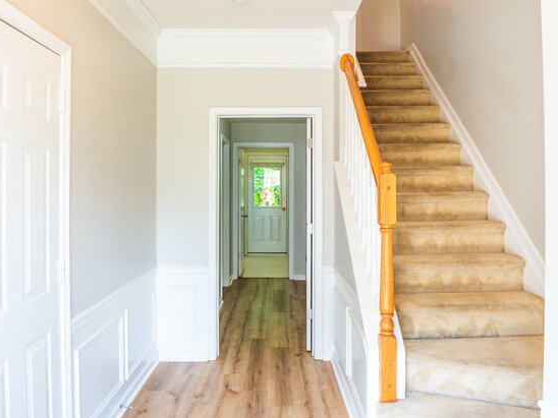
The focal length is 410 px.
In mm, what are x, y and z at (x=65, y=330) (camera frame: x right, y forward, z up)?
(-994, 1873, -564)

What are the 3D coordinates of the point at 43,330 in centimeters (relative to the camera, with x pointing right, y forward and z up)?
(-100, 170, -51)

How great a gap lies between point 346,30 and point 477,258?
1.87 meters

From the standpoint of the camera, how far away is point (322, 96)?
11.1 ft

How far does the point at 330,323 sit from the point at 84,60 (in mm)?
2594

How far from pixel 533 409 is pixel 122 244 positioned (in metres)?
2.37

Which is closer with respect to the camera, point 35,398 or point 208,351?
point 35,398

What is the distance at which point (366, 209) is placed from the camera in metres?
2.26

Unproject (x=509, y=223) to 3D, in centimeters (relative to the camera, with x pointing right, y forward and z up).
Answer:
(151, 276, -9)

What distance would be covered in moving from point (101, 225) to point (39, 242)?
60 cm

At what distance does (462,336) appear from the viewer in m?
2.27

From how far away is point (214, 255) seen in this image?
3.40 m

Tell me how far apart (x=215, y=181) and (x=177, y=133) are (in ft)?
1.65

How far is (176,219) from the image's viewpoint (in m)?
3.36

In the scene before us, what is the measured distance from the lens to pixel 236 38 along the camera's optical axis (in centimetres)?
331

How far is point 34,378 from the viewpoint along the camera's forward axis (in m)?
1.64

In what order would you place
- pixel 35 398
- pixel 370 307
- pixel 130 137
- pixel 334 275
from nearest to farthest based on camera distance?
pixel 35 398, pixel 370 307, pixel 130 137, pixel 334 275

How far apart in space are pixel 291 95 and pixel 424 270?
1730mm

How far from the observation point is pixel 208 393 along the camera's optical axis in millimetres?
2836

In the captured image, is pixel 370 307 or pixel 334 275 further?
pixel 334 275

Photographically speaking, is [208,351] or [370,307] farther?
[208,351]

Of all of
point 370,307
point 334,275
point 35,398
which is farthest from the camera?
point 334,275

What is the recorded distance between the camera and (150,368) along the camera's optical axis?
315 centimetres
